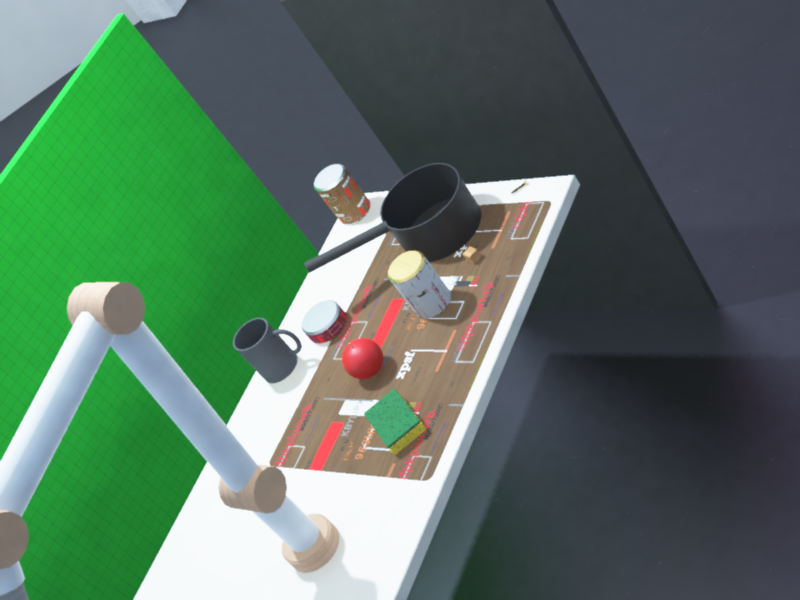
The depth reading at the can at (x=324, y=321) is 2.42 m.
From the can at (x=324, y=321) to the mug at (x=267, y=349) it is 0.12 m.
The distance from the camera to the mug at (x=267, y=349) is 2.38 m.
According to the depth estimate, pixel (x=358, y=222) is 2.64 m from the camera.
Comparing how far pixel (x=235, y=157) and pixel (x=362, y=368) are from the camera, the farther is pixel (x=235, y=157).
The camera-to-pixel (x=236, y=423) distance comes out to 2.41 m.
